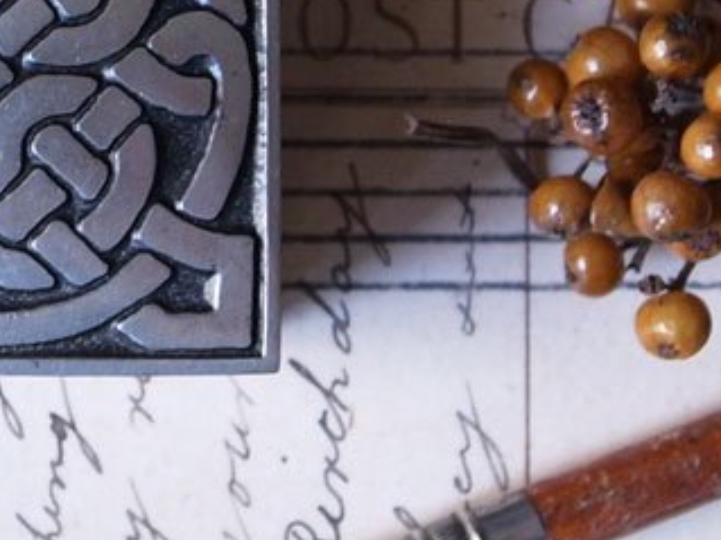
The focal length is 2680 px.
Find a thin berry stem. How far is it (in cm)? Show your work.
Location: (475, 138)
Endpoints: (410, 116), (536, 175)
Span in the image = √((536 - 410)² + (175 - 116)²) = 139 px
True span ≈ 1.3 cm
Depth = focal length × true span / span in the image = 2680 × 1.3 / 139 = 25.1 cm
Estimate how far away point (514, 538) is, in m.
0.241
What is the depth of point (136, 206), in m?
0.227
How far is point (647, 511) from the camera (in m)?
0.242
